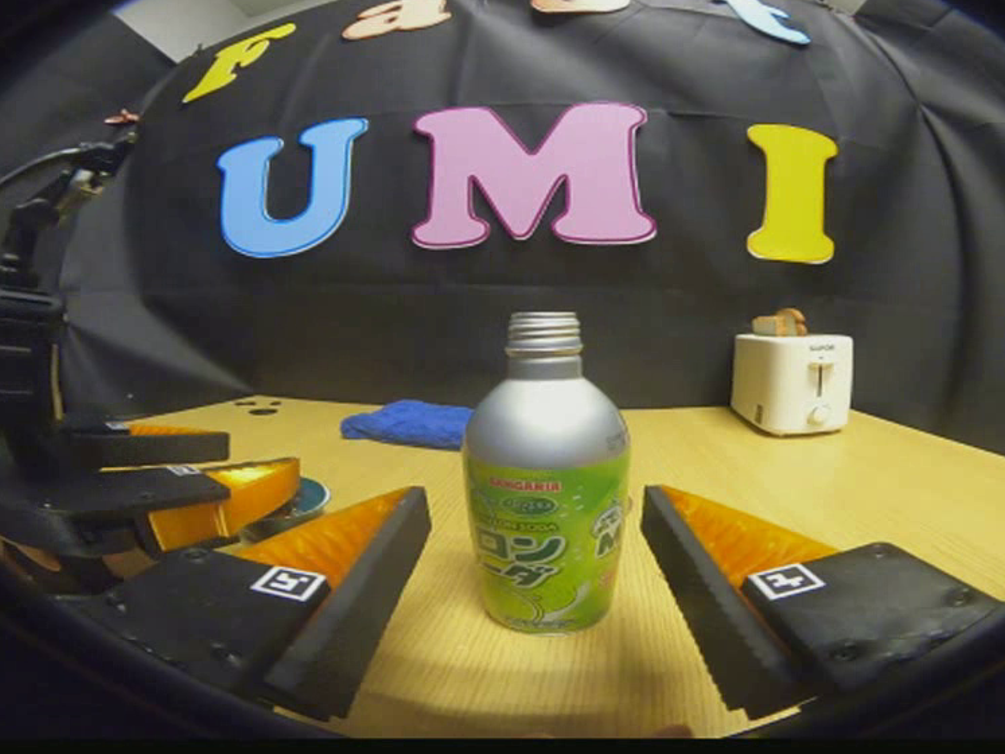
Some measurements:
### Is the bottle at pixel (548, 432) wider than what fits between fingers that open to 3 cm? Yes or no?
yes

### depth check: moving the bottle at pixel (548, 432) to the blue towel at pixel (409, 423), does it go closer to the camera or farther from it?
farther

